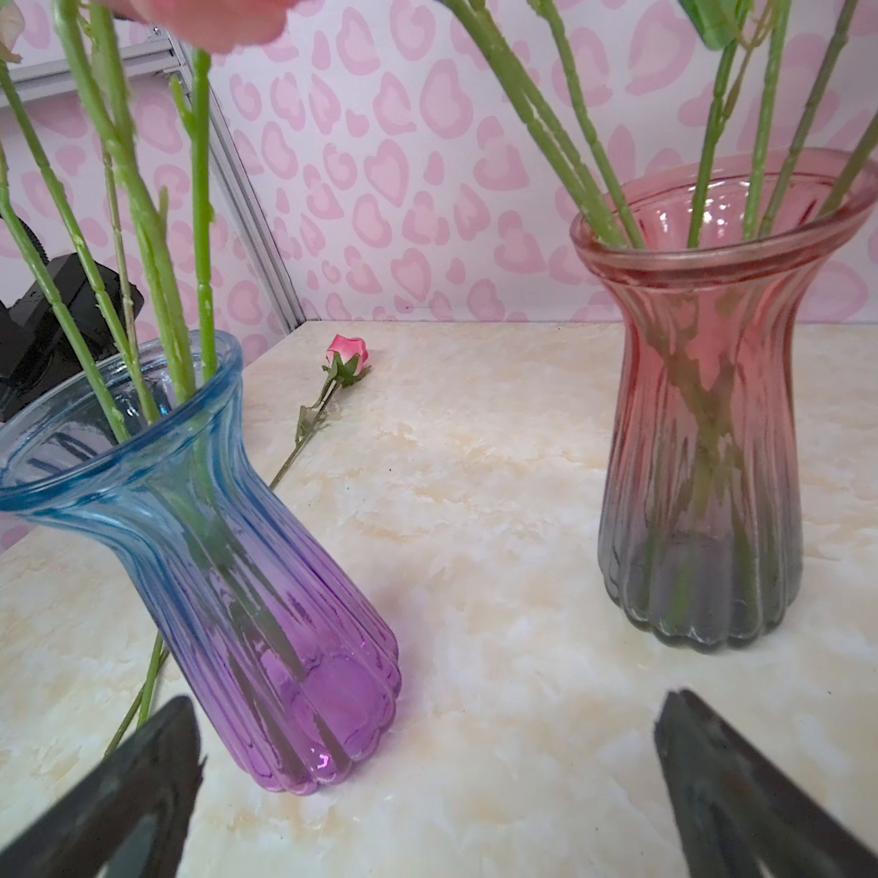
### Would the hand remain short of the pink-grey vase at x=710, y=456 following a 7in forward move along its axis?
No

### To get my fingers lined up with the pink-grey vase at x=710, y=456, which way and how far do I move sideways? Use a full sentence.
Laterally, the pink-grey vase at x=710, y=456 lies away from the gripper tips by 12.2cm to the right.

